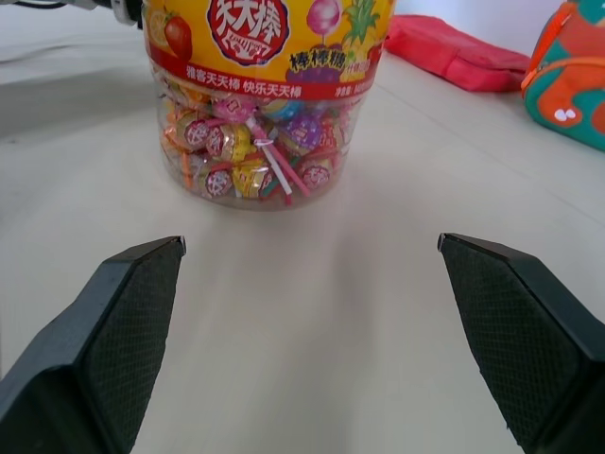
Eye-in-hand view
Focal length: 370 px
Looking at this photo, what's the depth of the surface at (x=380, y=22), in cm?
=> 16.5cm
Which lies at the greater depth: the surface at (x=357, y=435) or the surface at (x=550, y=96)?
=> the surface at (x=550, y=96)
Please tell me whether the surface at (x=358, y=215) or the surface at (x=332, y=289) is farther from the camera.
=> the surface at (x=358, y=215)
